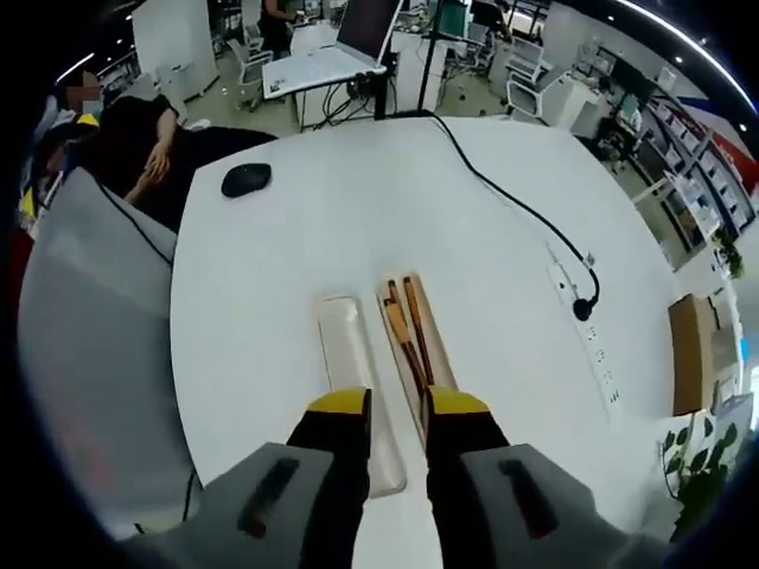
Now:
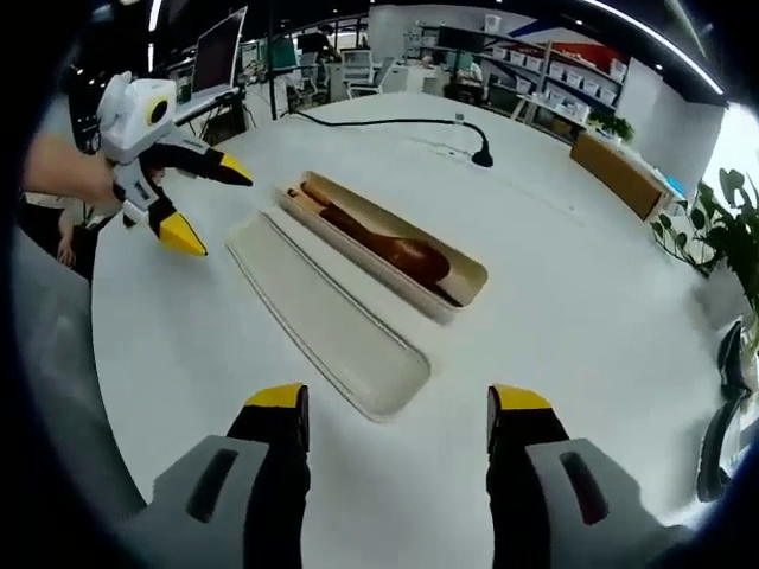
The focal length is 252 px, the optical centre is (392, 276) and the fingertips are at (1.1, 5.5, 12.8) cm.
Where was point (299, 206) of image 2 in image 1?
[389, 320]
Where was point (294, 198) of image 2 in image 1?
[388, 307]
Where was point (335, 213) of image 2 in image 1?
[412, 354]
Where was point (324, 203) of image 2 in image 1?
[413, 323]
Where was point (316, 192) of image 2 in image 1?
[413, 300]
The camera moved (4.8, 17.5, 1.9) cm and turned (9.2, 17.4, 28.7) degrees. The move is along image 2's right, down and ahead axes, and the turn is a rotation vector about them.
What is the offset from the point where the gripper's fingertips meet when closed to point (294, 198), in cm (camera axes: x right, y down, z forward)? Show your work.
Same point in image 1: (388, 307)
Lens distortion: small
With the camera's turn undone = (388, 307) rotated by (-9.2, -17.4, -28.7) degrees = (338, 368)
Parallax in y = 368 − 198 = 170 px
Pixels from centre = 368 − 276 = 92 px
Depth = (focal length × move down − pixels from centre × move ahead) / parallax = (252 × 17.5 − 92 × 1.9) / 170 = (4410 − 174.8) / 170 = 4235.2 / 170 = 24.9 cm
Right of the camera ≈ -10.6 cm
Down from the camera ≈ -8.5 cm
From the fingertips = (right, down, depth) − fingertips = (-10.6, -8.5, 24.9) − (1.1, 5.5, 12.8) = (-11.7, -14.0, 12.1) cm
Between the fingers? no
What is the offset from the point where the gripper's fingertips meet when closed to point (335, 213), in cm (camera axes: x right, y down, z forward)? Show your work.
Same point in image 1: (412, 354)
Lens distortion: small
With the camera's turn undone = (412, 354) rotated by (-9.2, -17.4, -28.7) degrees = (385, 398)
Parallax in y = 398 − 213 = 185 px
Pixels from centre = 398 − 276 = 122 px
Depth = (focal length × move down − pixels from centre × move ahead) / parallax = (252 × 17.5 − 122 × 1.9) / 185 = (4410 − 231.8) / 185 = 4178.2 / 185 = 22.6 cm
Right of the camera ≈ -5.4 cm
Down from the camera ≈ -5.9 cm
From the fingertips = (right, down, depth) − fingertips = (-5.4, -5.9, 22.6) − (1.1, 5.5, 12.8) = (-6.5, -11.4, 9.8) cm
Between the fingers? no
